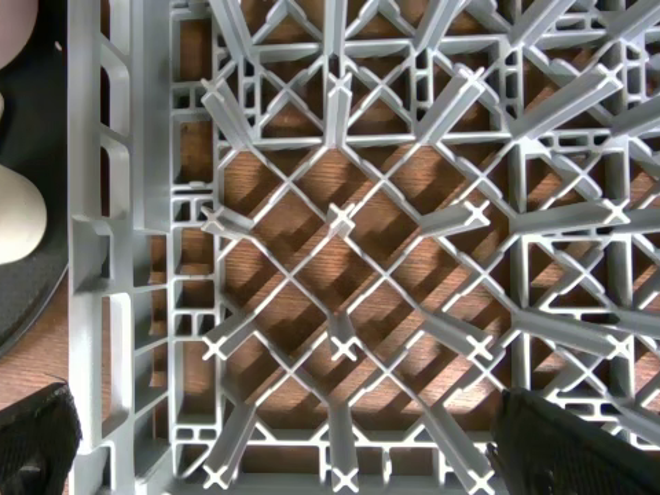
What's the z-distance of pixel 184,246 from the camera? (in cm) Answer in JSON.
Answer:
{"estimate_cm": 26.8}
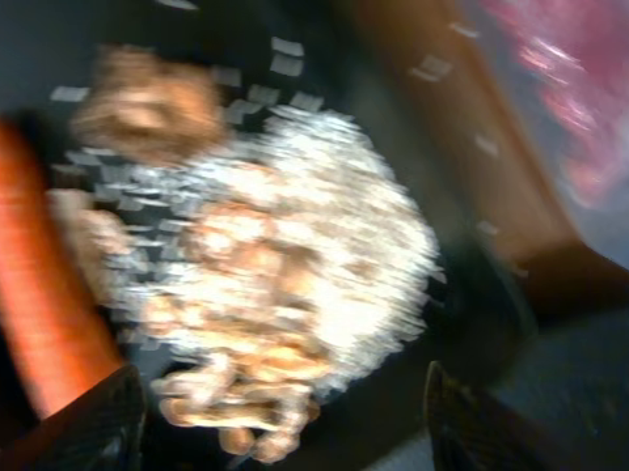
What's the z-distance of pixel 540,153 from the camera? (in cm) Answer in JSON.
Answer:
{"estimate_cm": 19.7}
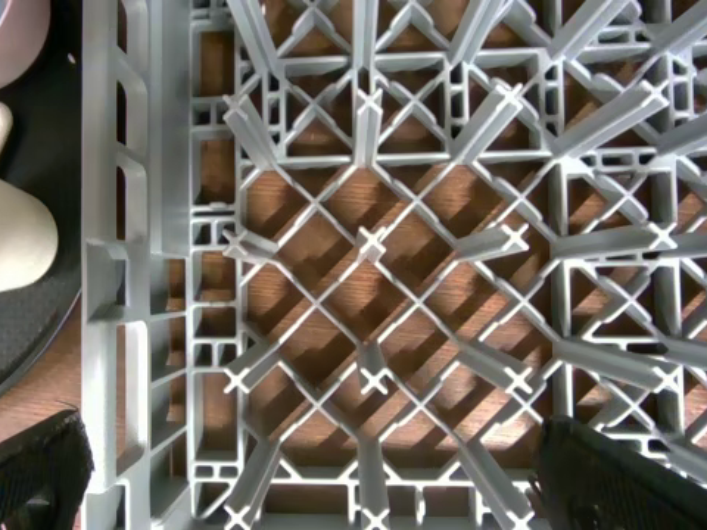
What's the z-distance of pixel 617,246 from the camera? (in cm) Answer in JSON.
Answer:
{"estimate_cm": 20.5}
